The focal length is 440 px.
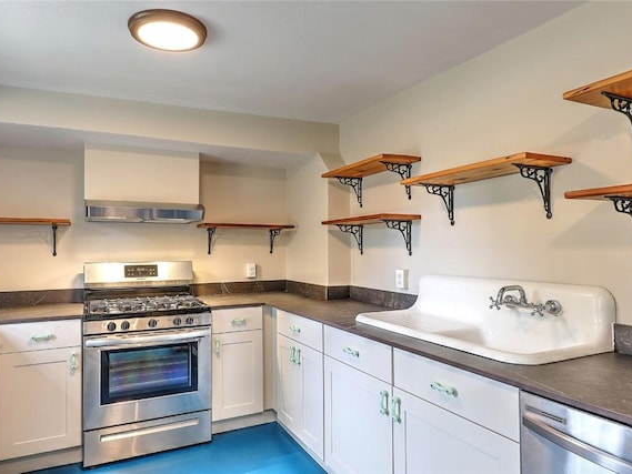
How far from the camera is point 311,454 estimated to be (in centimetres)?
258

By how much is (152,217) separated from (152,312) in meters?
0.72

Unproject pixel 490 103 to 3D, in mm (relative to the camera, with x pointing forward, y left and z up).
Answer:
(2181, -854, 654)

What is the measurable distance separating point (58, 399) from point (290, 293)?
179 cm

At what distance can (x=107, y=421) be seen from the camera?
102 inches

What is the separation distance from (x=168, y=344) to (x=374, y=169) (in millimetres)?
1717

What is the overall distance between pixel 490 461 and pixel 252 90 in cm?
224

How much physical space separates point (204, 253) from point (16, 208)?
1.32 m

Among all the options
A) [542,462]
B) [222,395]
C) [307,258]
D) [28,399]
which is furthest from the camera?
[307,258]

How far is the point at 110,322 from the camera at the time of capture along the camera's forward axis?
2.59m

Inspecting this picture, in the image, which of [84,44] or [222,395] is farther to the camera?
[222,395]

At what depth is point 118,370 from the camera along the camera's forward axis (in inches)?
103

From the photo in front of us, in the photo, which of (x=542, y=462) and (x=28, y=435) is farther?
(x=28, y=435)

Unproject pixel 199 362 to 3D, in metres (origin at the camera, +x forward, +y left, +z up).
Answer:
(2.84, 0.76, -0.81)

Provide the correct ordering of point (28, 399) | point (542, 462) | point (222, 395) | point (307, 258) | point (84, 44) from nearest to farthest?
point (542, 462) < point (84, 44) < point (28, 399) < point (222, 395) < point (307, 258)

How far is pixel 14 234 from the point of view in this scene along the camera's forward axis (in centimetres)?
294

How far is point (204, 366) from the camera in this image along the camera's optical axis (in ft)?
9.36

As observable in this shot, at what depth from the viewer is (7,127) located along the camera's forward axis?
2550mm

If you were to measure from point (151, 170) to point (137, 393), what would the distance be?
4.92 feet

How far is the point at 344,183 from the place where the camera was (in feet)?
10.5

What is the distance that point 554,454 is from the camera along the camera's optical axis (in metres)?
1.22

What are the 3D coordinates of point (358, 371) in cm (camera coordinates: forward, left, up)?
(212, -20, -64)

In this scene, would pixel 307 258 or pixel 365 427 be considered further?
pixel 307 258
